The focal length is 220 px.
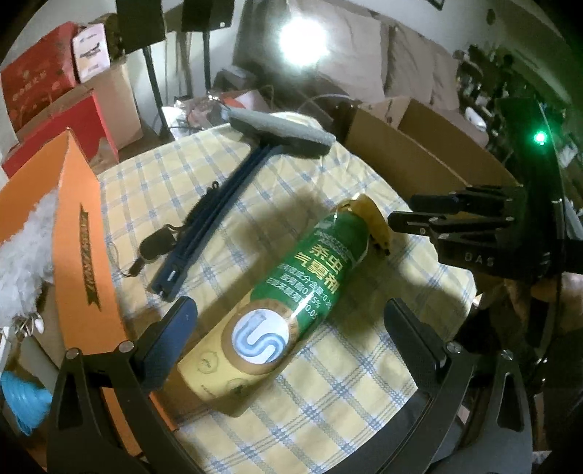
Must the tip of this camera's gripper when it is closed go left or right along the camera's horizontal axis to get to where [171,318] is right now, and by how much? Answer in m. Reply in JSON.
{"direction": "left", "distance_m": 0.050}

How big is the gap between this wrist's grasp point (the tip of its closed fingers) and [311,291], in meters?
0.014

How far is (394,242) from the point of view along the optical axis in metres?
0.223

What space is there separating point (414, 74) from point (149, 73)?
1395 millimetres

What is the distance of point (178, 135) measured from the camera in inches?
18.68

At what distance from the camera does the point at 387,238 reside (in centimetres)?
19.7

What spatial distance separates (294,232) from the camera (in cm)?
21.4

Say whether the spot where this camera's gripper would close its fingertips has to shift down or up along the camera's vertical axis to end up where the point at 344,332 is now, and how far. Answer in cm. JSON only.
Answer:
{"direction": "down", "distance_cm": 4.5}

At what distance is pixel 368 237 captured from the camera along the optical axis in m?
0.180

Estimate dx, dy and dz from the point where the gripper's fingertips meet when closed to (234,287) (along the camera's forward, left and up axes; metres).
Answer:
(0.048, 0.046, -0.008)

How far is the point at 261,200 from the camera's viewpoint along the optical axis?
23.0cm

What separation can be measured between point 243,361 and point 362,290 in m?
0.125

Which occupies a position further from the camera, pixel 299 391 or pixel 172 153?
pixel 172 153

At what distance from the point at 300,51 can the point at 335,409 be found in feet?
2.383

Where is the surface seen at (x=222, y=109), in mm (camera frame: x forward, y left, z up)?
(569, 199, 371)

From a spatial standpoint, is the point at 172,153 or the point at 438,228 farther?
the point at 172,153

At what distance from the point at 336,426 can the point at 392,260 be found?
0.164 meters

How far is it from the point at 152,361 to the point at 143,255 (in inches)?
5.49

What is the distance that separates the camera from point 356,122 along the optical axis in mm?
291

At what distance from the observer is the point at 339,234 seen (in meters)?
0.158

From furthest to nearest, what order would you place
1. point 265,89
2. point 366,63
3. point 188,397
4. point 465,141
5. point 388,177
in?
point 366,63
point 265,89
point 465,141
point 388,177
point 188,397

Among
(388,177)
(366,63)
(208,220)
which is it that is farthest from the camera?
(366,63)

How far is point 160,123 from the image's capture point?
2.698ft

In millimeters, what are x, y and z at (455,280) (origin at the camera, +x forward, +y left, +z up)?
(205, -191, -52)

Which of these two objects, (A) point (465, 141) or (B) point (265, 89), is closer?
(A) point (465, 141)

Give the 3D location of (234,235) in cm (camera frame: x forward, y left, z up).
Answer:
(20.5, 5.2, 0.0)
